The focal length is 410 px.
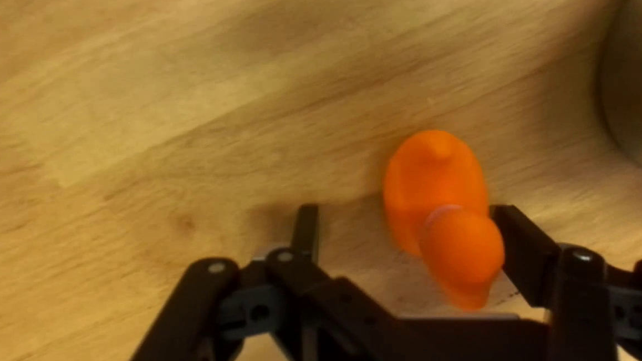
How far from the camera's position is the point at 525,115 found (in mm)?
147

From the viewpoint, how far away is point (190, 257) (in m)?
0.165

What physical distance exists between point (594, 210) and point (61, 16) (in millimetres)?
206

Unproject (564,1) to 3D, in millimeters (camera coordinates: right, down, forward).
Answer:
(82, -60, 135)

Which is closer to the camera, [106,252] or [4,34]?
[4,34]

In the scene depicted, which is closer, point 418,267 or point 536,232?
point 536,232

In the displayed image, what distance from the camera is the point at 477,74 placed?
0.143 meters

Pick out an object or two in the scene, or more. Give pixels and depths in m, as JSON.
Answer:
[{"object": "small orange rubber duck", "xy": [439, 202], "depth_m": 0.127}]

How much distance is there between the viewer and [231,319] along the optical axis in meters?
0.112

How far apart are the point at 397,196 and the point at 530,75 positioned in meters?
0.065

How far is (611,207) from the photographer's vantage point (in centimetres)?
16.0

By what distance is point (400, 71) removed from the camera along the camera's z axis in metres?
0.142

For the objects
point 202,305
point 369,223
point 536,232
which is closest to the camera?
point 202,305

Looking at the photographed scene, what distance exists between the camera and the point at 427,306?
174 millimetres

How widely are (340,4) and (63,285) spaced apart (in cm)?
15.4

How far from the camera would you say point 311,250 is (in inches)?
4.97

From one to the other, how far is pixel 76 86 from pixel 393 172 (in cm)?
11.3

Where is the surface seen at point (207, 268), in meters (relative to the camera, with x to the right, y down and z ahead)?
(-0.030, 0.024, 0.110)
